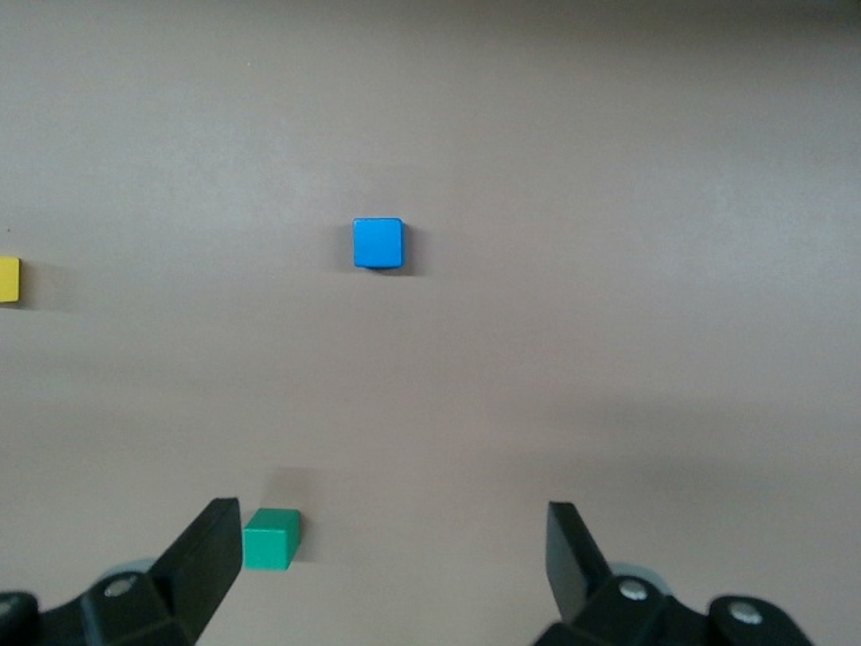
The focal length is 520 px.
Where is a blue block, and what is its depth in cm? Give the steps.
Position in the image: (378, 236)
Edge pixels: (379, 218), (379, 268)
Size in the image = 268 - 218 = 50 px
True size ≈ 5.1 cm
Depth = focal length × true size / size in the image = 520 × 5.1 / 50 = 53.0 cm
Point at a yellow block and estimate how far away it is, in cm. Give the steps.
Position in the image: (10, 265)
Edge pixels: (10, 257), (10, 302)
Size in the image = 302 - 257 = 45 px
True size ≈ 5.0 cm
Depth = focal length × true size / size in the image = 520 × 5.0 / 45 = 57.8 cm
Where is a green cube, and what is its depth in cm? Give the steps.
Position in the image: (271, 534)
Edge pixels: (271, 509), (271, 569)
Size in the image = 569 - 509 = 60 px
True size ≈ 6.6 cm
Depth = focal length × true size / size in the image = 520 × 6.6 / 60 = 57.2 cm
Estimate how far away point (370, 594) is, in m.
0.625
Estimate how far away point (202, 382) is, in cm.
60.1
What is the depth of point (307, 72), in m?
0.561
